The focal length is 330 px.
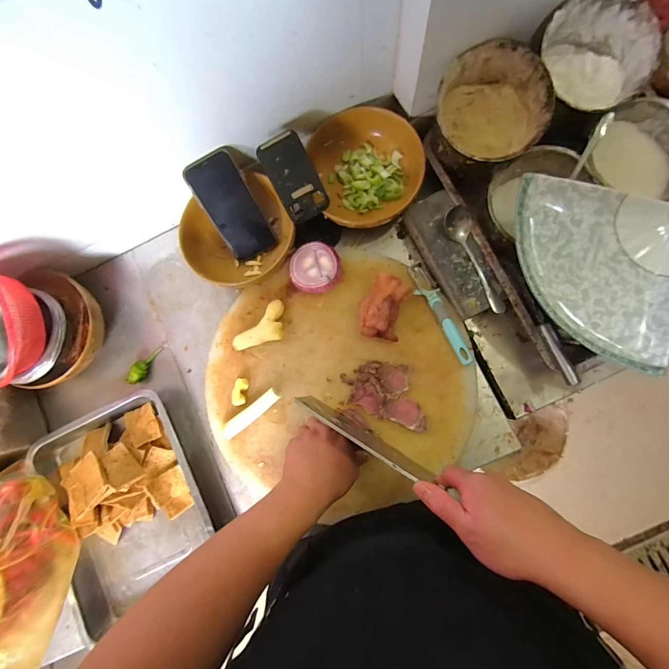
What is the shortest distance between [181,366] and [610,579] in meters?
0.589

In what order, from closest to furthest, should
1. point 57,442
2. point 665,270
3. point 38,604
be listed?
point 665,270 < point 38,604 < point 57,442

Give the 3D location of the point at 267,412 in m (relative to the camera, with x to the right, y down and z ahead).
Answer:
(-0.107, 0.125, 0.534)

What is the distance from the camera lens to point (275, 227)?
0.565 metres

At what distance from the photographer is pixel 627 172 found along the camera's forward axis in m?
0.528

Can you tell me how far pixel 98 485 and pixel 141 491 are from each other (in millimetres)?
59

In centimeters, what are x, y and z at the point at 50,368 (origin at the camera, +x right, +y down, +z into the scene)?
(-44.0, 5.3, 51.7)

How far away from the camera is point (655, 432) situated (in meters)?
1.218

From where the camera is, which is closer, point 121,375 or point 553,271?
point 553,271

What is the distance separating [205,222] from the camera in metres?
0.557

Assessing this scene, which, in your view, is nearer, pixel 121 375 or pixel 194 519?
pixel 194 519

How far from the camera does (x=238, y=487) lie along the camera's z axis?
54.4 centimetres

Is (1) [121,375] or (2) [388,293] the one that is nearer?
(2) [388,293]

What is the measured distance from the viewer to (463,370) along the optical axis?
517mm

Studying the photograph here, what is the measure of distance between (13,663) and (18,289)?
0.502 meters

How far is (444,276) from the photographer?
1.688 feet

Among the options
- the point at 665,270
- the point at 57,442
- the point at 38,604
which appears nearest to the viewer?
the point at 665,270

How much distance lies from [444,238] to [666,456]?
136.5cm

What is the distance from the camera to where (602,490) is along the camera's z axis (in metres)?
1.229

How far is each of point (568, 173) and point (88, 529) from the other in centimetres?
91.9

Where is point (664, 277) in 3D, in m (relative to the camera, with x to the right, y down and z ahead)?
(0.424, -0.074, 0.430)

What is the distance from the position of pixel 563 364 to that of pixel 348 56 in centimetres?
51.5

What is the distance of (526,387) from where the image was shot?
53.8cm
